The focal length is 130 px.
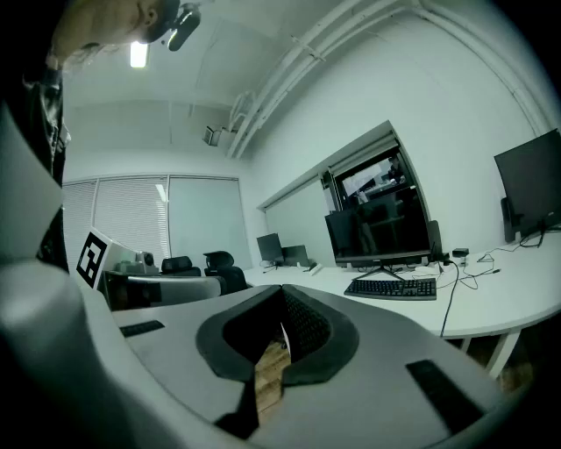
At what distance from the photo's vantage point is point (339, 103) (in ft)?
3.205

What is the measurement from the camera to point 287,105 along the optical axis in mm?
1566

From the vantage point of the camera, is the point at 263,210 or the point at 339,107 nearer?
the point at 339,107

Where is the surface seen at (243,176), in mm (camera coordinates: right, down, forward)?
(-720, -819, 2407)

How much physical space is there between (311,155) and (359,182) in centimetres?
58.8

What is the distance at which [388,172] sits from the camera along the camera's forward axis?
3.284 feet

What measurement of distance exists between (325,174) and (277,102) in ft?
3.730

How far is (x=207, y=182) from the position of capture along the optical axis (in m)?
1.993

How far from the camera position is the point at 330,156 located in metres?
1.168

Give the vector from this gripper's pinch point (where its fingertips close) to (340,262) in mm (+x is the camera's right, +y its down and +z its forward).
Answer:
(450, 267, 807)

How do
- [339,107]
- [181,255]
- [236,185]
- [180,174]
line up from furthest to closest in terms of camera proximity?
1. [236,185]
2. [180,174]
3. [181,255]
4. [339,107]

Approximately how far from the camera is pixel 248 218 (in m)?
2.281

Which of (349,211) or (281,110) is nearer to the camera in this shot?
(349,211)

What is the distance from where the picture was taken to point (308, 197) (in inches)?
63.16

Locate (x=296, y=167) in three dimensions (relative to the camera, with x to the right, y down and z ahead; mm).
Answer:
(188, -623, 1529)

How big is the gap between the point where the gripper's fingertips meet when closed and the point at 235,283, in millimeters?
1075

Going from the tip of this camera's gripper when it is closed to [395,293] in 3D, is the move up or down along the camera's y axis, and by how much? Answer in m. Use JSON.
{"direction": "down", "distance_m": 0.264}

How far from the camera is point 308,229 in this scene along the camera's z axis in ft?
5.296

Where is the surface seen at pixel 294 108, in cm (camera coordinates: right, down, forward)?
(18.5, -148.8, 146.1)

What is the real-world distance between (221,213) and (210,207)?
0.193 m

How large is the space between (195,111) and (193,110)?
5.88 inches

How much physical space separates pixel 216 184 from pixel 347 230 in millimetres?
2093

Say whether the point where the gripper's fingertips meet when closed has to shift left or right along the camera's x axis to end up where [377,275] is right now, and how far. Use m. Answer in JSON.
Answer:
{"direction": "right", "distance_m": 0.616}

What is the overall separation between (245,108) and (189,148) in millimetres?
1196

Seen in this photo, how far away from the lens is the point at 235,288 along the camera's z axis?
0.994 metres

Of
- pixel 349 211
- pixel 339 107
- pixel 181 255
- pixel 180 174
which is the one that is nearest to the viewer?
pixel 349 211

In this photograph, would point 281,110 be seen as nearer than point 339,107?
No
